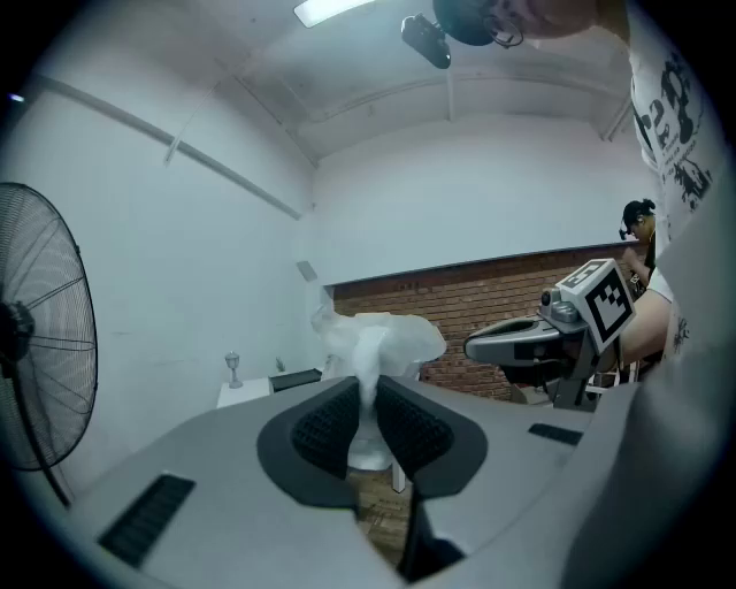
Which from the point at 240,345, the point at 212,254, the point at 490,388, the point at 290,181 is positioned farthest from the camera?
the point at 290,181

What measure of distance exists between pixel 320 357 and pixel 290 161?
2.27m

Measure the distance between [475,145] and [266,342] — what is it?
299.3 centimetres

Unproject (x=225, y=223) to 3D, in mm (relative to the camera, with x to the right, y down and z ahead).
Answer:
(-1066, -519, 1035)

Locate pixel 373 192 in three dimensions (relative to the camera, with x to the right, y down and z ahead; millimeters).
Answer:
(54, -1139, 1809)

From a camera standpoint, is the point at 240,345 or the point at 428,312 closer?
the point at 240,345

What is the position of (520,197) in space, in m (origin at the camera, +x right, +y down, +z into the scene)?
(1.544, -0.975, 1.296)

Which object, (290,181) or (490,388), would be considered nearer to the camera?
(490,388)

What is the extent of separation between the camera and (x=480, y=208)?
4.691 feet

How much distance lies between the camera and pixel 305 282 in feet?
6.14

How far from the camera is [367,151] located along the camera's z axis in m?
1.93

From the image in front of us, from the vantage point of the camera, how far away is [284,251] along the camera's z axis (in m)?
1.62

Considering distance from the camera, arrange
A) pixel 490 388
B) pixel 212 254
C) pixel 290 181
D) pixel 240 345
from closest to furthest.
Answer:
pixel 212 254
pixel 240 345
pixel 490 388
pixel 290 181

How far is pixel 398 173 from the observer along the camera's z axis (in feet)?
5.70

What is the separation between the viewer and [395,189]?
5.670 feet

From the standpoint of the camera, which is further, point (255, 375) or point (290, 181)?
point (290, 181)

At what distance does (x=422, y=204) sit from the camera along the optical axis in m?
1.61

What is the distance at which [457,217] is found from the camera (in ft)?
4.91

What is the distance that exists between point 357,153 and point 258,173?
1.38 metres

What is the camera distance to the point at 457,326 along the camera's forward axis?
153.1cm

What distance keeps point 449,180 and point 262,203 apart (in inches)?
73.97

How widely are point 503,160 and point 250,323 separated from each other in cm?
296.3

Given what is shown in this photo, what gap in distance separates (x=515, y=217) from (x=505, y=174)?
0.55 meters
